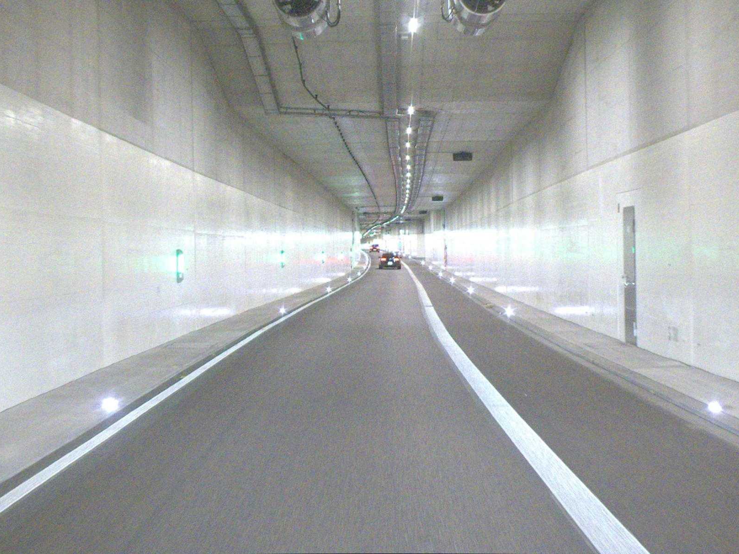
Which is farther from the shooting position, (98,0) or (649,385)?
(98,0)

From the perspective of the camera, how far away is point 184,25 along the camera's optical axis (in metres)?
27.5

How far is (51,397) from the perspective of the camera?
16.1 m

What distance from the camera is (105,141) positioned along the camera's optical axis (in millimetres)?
19634

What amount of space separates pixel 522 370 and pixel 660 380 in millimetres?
2340

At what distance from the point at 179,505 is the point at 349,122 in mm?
33247

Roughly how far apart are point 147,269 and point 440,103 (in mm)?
16699

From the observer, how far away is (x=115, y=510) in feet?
31.2

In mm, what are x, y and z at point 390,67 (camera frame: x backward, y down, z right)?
(-34124, -4493, 459)

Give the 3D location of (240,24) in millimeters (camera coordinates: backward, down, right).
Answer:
(-30327, -4817, -2477)

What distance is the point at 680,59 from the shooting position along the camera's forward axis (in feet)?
70.4

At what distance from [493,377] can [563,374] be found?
91 cm

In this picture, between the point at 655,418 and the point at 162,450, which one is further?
the point at 655,418

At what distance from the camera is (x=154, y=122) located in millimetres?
23704

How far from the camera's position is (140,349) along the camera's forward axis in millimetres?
21646

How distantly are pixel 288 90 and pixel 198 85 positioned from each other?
6290mm

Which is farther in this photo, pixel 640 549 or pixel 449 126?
pixel 449 126

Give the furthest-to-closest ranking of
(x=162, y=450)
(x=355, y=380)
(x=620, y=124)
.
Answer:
(x=620, y=124) → (x=355, y=380) → (x=162, y=450)

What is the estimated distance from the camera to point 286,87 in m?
35.3

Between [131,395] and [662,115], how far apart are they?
9884 millimetres

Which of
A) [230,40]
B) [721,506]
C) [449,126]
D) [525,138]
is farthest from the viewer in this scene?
[525,138]

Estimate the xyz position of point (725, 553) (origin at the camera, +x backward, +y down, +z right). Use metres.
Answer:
(-8.00, 1.39, 1.80)

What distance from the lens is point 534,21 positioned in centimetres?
3122
